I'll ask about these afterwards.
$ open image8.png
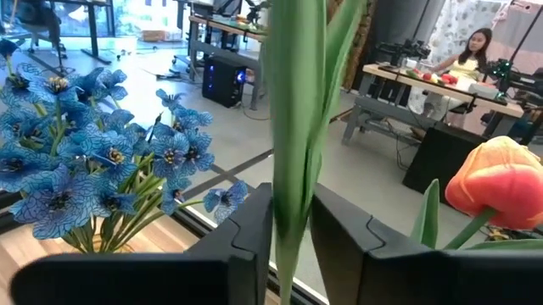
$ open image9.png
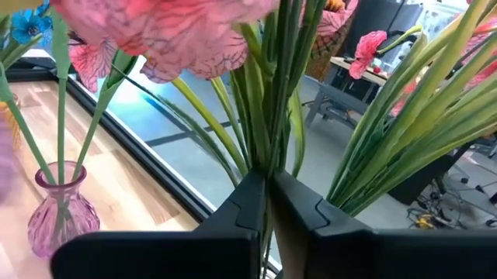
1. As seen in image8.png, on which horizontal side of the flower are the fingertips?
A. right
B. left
B
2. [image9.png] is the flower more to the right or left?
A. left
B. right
A
